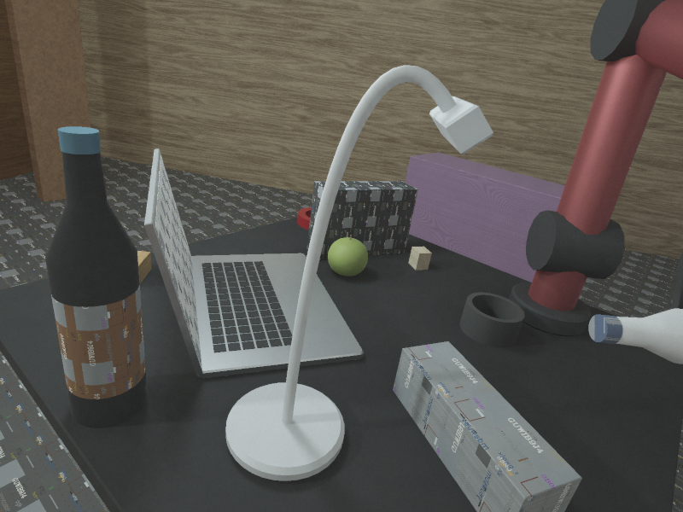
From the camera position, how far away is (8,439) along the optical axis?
126.9 centimetres

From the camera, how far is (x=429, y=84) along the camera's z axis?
1.053ft

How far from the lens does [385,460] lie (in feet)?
1.527

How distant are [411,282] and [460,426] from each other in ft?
1.429

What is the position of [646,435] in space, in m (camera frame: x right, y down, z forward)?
(0.392, 0.231, 0.554)

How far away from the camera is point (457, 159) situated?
2412mm

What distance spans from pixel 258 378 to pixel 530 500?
0.330 m

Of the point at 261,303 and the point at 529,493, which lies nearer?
the point at 529,493

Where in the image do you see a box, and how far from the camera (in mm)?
(368, 215), 900 mm

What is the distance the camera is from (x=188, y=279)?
2.100 ft

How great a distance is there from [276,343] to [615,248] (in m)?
0.561

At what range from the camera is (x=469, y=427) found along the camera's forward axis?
1.414ft

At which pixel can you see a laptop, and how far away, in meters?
(239, 299), 0.693 meters

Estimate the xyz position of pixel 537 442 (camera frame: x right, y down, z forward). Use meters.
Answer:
(0.193, 0.184, 0.426)

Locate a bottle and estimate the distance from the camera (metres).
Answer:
[96,293], 0.390 metres

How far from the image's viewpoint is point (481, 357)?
660 mm

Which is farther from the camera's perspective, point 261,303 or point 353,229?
point 353,229

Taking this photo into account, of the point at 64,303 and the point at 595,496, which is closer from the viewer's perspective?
the point at 64,303

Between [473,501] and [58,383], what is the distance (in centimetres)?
47.6

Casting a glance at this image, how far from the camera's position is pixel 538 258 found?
0.746 metres
